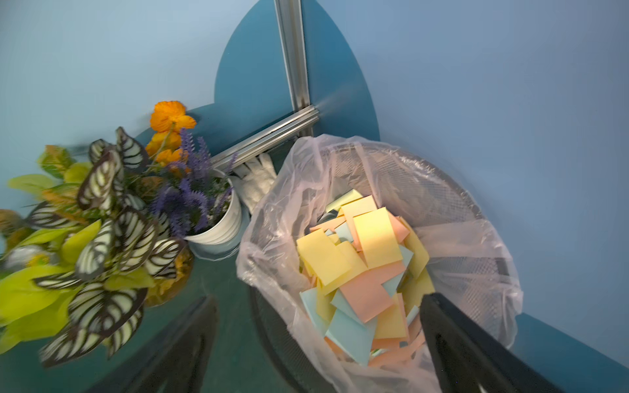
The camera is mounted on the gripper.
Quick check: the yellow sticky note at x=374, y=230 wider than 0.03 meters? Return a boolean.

True

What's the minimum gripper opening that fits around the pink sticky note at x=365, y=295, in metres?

0.046

